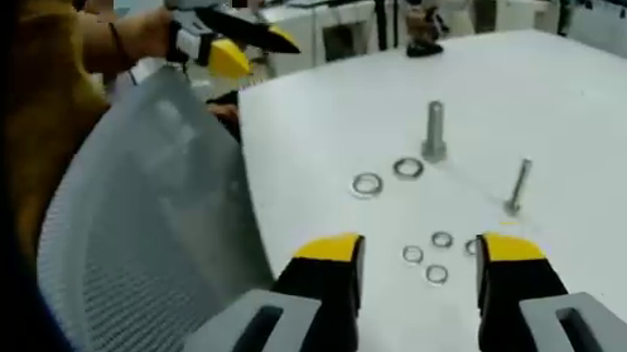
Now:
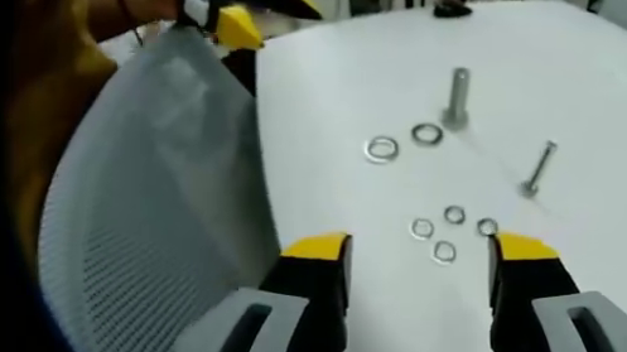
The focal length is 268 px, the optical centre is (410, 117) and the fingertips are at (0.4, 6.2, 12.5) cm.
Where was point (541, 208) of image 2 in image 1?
[525, 224]
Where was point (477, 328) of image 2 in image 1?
[467, 342]
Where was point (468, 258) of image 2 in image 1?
[458, 277]
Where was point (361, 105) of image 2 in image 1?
[343, 146]
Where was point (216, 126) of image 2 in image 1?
[204, 173]
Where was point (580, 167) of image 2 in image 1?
[558, 180]
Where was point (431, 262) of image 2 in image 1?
[424, 284]
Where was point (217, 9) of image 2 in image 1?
[209, 43]
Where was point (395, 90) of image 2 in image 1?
[374, 129]
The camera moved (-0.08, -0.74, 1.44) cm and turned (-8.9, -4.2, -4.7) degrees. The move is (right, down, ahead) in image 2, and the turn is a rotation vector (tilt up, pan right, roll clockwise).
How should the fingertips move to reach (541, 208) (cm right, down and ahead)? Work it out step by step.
Match in image 1: (525, 224)
Lens distortion: too large to triangulate
Estimated depth ≈ 20.6 cm
Right of the camera ≈ 11.6 cm
Down from the camera ≈ 8.0 cm
From the fingertips = (right, down, depth) − fingertips = (11.6, 8.0, 20.6) − (0.4, 6.2, 12.5) = (11.2, 1.8, 8.1) cm
Between the fingers? no
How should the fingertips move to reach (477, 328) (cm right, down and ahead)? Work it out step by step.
Match in image 1: (467, 342)
Lens distortion: too large to triangulate
Estimated depth ≈ 13.1 cm
Right of the camera ≈ 4.4 cm
Down from the camera ≈ 13.8 cm
From the fingertips = (right, down, depth) − fingertips = (4.4, 13.8, 13.1) − (0.4, 6.2, 12.5) = (4.0, 7.6, 0.6) cm
Between the fingers? no
